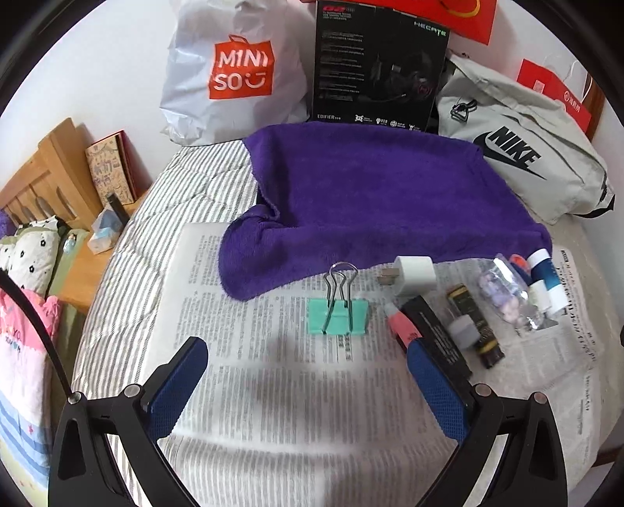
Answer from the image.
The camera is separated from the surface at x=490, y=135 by 26 cm.
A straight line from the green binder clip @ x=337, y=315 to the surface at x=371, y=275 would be 5 cm long.
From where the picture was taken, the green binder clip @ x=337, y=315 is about 16 cm away.
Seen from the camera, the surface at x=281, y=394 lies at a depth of 14 cm.
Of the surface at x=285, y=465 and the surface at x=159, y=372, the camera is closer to the surface at x=159, y=372.
